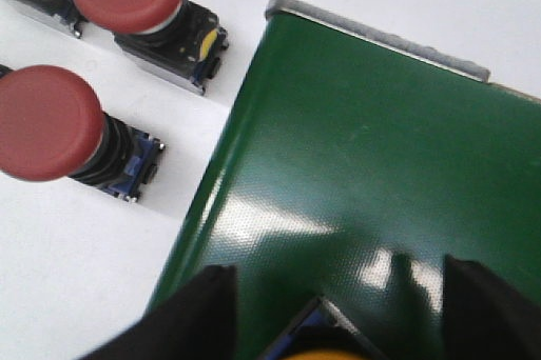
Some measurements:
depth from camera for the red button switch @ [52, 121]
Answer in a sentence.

From the viewpoint of this photo, the red button switch @ [52, 121] is 6.5 in away.

